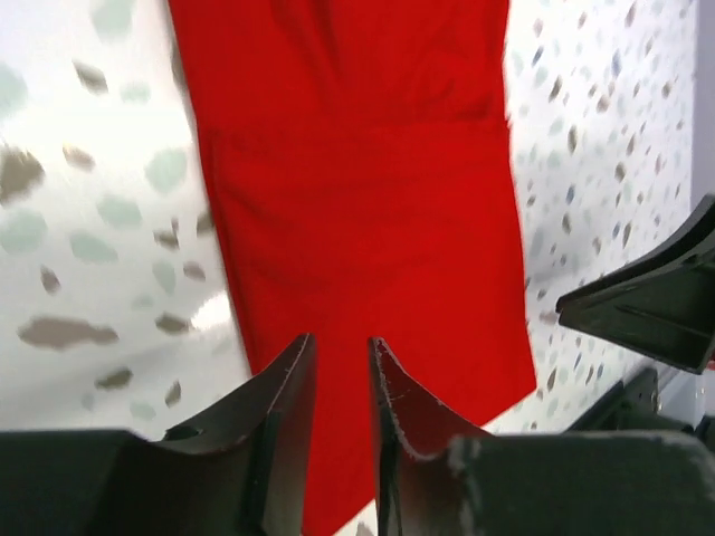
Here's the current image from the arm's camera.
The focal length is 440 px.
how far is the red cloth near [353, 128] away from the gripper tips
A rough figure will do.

Approx. 12 cm.

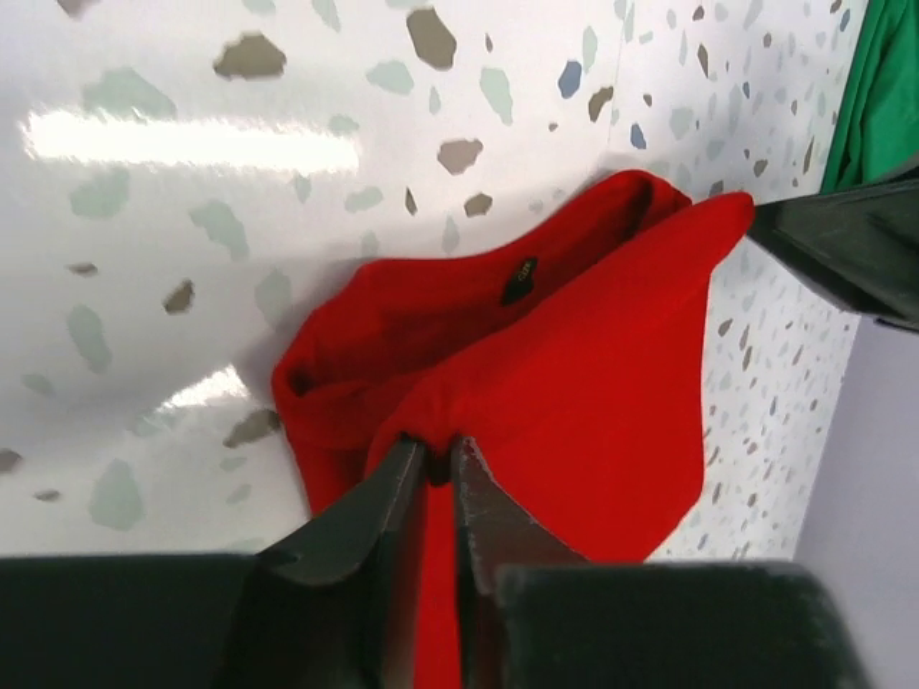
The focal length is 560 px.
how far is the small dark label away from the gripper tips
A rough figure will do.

Approx. 10 cm.

